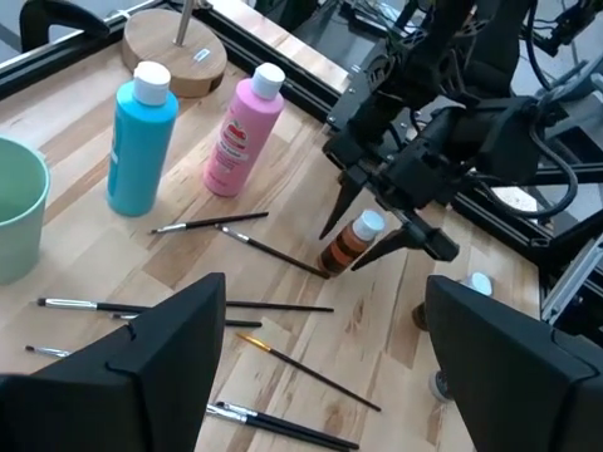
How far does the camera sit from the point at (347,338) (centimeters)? 44.7
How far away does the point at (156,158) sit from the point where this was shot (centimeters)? 36.1
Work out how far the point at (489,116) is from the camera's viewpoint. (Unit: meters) 0.377
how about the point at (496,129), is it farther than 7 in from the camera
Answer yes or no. Yes
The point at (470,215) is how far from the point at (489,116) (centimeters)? 31.4
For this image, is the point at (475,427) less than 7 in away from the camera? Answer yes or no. Yes
